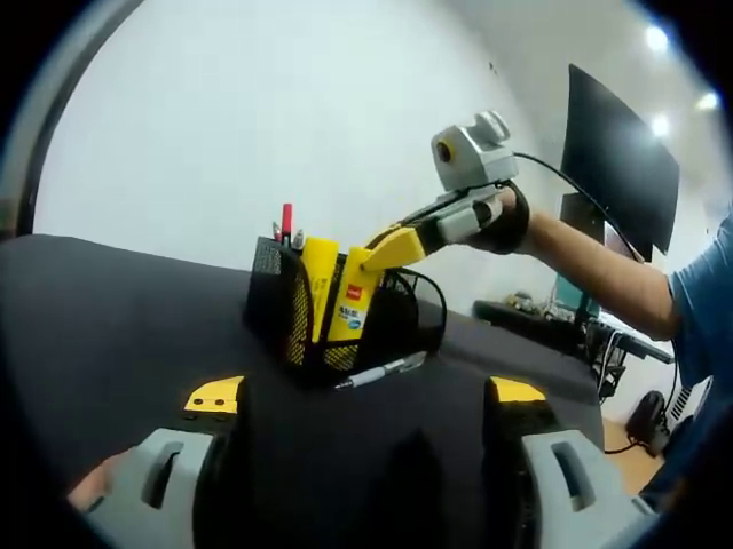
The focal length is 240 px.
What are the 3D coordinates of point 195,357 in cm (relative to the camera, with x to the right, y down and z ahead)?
(-13.9, 6.4, 14.5)

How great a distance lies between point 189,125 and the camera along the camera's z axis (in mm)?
336

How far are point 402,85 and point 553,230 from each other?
0.80 m

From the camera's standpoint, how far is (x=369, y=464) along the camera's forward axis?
0.339ft

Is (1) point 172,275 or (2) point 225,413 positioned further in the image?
(1) point 172,275

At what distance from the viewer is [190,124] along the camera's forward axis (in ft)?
1.10

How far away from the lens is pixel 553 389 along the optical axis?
234 millimetres

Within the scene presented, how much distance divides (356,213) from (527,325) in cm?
101.1

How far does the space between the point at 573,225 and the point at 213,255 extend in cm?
138.8

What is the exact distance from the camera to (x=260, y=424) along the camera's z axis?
4.33 inches

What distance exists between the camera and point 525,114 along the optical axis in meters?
1.33

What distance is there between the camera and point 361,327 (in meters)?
0.20

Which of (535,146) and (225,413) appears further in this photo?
(535,146)

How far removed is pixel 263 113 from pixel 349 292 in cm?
53.0

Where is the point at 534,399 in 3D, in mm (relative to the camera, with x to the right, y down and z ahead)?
(72, 55, 79)

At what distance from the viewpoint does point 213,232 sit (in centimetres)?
45.2

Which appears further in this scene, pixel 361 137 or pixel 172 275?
pixel 361 137
